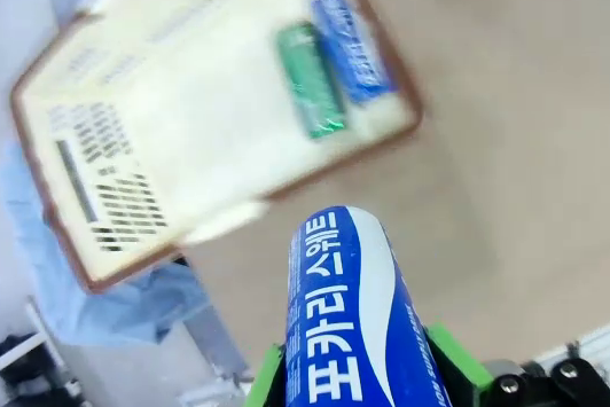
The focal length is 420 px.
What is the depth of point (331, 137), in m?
0.476
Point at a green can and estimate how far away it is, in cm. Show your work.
Position in the image: (318, 104)
Edges: (290, 86), (329, 73)
Size in pixels = sqrt((329 - 290)^2 + (86 - 73)^2) = 41 px
True size ≈ 4.5 cm
Distance from the camera = focal length * true size / size in pixels = 420 * 4.5 / 41 = 46.1 cm
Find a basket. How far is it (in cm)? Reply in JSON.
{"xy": [157, 122], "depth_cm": 51.3}
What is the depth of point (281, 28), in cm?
45.4
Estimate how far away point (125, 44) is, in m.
0.451
